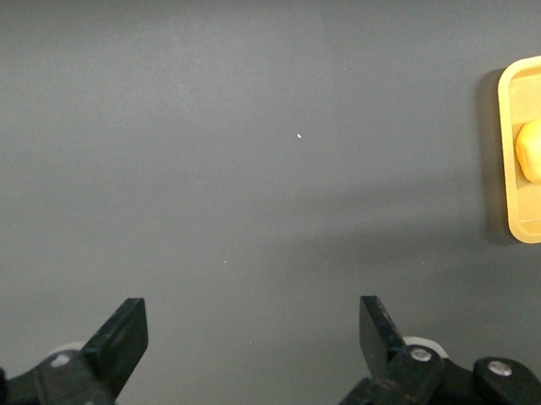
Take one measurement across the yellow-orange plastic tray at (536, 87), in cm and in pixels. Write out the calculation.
Physical span ≈ 26.4 cm
Opposite edges: (537, 56), (537, 242)
Span in the image = 242 - 56 = 186 px
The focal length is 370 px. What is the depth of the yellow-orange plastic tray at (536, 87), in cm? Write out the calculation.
Distance = focal length × physical span / span in the image = 370 × 26.4 / 186 = 52.5 cm
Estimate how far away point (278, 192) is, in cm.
54.9
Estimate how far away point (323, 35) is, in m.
0.509
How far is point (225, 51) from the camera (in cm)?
51.5
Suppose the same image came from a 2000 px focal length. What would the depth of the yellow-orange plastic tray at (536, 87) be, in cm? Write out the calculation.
Distance = focal length × physical span / span in the image = 2000 × 26.4 / 186 = 283.9 cm
